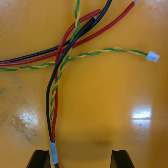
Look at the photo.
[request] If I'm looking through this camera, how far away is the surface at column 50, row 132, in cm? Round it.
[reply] 10 cm
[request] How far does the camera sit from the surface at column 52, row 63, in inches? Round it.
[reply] 3 in
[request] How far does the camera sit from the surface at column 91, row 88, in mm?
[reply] 89 mm
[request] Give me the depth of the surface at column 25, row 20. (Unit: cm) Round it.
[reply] 7 cm
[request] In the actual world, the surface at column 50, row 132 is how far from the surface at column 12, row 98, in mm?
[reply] 36 mm
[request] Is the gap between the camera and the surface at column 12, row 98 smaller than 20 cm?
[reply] yes
